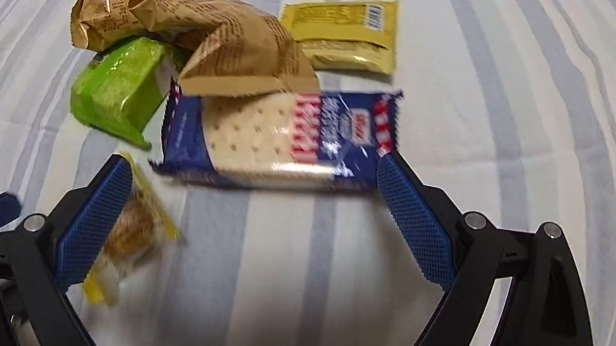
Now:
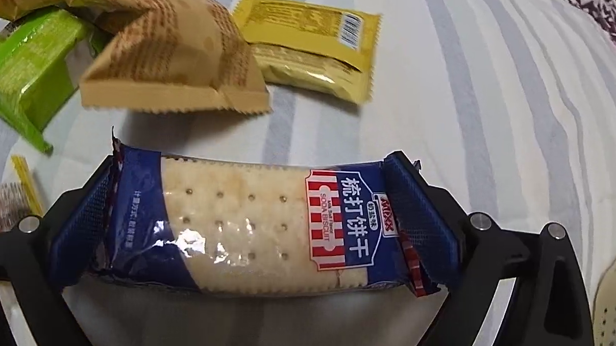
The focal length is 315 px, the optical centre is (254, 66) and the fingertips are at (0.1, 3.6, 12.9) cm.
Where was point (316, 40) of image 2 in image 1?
[348, 29]
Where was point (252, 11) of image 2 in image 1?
[295, 16]
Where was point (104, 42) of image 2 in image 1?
[184, 54]
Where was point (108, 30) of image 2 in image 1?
[185, 46]
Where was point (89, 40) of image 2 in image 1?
[170, 56]
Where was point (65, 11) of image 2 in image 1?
[145, 38]
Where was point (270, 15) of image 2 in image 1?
[309, 16]
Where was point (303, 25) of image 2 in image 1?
[337, 20]
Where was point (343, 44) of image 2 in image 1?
[370, 29]
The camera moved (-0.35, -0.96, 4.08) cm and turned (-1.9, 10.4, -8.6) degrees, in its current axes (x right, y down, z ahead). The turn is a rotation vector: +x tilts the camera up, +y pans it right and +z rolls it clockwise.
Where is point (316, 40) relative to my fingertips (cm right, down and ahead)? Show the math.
Same point in image 1: (348, 29)
Lens distortion: too large to triangulate
Estimated depth ≈ 14.5 cm
Right of the camera = (x - centre x) × depth / focal length = (316 - 254) × 14.5 / 315 = 2.9 cm
Down from the camera = (y - centre y) × depth / focal length = (40 - 66) × 14.5 / 315 = -1.2 cm
From the fingertips = (right, down, depth) - fingertips = (2.9, -1.2, 14.5) - (0.1, 3.6, 12.9) = (2.8, -4.8, 1.6) cm
If I closed now, would that point be between the fingertips? no
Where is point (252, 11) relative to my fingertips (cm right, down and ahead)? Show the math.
Same point in image 1: (295, 16)
Lens distortion: small
Corrected for the turn = (295, 16) rotated by (1.9, -10.4, 8.6) degrees = (246, 8)
Disparity in x = 246 - 252 = -6 px, too small to triangulate
Estimated depth ≈ 16.4 cm
Right of the camera = (x - centre x) × depth / focal length = (252 - 254) × 16.4 / 315 = -0.1 cm
Down from the camera = (y - centre y) × depth / focal length = (11 - 66) × 16.4 / 315 = -2.9 cm
From the fingertips = (right, down, depth) - fingertips = (-0.1, -2.9, 16.4) - (0.1, 3.6, 12.9) = (-0.2, -6.5, 3.5) cm
If I closed now, would that point be between the fingertips? no
